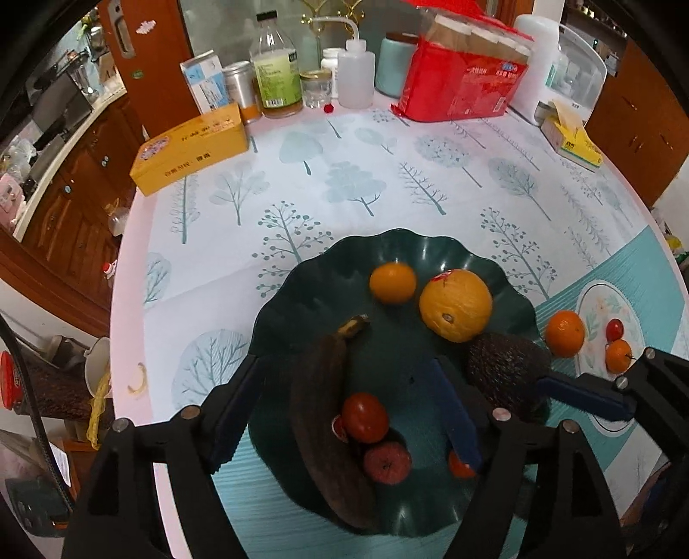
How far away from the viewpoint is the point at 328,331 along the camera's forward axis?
200mm

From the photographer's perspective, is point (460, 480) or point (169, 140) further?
point (169, 140)

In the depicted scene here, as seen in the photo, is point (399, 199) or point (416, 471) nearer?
point (416, 471)

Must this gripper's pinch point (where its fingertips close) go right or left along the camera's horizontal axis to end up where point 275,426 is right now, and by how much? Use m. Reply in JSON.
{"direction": "left", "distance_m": 0.045}

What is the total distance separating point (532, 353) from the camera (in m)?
0.14

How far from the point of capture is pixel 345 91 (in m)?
0.35

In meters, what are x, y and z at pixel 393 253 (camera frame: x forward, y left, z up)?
(0.219, -0.043, 0.032)

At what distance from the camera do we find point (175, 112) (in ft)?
1.09

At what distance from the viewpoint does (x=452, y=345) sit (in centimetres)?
19.6

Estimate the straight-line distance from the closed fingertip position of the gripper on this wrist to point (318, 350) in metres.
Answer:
0.05

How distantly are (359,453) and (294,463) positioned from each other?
0.04m

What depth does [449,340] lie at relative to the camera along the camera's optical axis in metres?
0.20

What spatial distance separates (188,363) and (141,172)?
11.23 inches

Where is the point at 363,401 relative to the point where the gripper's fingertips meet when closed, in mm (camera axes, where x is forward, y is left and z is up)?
(26, -13, -34)

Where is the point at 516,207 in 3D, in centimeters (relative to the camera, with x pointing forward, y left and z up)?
(27.2, -21.9, 10.6)

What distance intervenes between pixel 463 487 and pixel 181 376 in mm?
246

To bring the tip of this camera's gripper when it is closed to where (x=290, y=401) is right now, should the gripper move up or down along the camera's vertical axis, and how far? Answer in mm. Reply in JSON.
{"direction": "down", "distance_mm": 37}

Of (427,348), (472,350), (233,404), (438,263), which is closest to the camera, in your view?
(233,404)

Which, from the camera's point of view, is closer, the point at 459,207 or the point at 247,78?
the point at 459,207

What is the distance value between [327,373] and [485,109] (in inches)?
20.29

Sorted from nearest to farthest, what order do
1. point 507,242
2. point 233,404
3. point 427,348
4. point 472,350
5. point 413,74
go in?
point 233,404 < point 472,350 < point 427,348 < point 507,242 < point 413,74

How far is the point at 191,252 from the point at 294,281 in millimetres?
138

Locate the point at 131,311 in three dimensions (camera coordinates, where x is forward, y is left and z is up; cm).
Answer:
(21.9, 23.0, -2.2)

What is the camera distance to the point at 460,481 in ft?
0.47

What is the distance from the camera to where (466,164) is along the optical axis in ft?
1.00

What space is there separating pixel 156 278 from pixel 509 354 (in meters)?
0.33

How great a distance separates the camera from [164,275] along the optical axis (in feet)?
0.78
